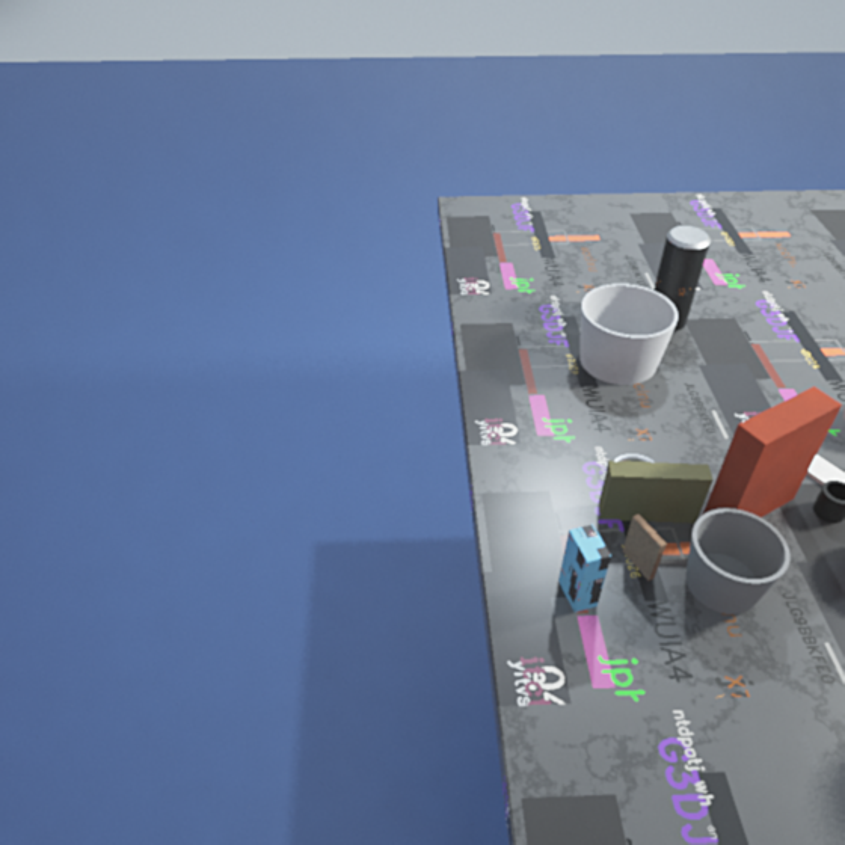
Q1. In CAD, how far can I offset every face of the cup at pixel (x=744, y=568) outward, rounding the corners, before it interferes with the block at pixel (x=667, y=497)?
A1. 3.2cm

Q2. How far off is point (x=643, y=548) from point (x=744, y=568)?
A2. 10.4cm

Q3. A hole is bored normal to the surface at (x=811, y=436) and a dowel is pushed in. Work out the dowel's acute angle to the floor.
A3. 0 deg

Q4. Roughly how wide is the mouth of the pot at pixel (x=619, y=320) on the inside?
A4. 10.9cm

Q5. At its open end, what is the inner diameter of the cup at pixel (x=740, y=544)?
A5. 7.6cm

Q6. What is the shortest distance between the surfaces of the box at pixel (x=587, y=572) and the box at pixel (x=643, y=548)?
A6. 5.4cm

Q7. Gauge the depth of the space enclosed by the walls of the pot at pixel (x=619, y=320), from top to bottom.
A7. 7.6cm

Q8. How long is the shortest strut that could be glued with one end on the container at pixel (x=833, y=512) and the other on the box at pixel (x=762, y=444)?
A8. 1.8cm

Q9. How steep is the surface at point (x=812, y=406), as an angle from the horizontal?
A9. 0 deg

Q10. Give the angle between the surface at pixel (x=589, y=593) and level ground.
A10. 90 deg

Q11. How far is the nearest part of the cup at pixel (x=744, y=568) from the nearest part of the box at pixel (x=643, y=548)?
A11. 2.3cm

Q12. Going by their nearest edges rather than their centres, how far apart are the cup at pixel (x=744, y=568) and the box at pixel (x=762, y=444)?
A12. 1.4cm

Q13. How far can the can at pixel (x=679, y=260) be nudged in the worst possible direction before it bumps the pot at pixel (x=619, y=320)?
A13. 3.4cm

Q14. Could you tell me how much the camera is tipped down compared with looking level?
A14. 43 deg

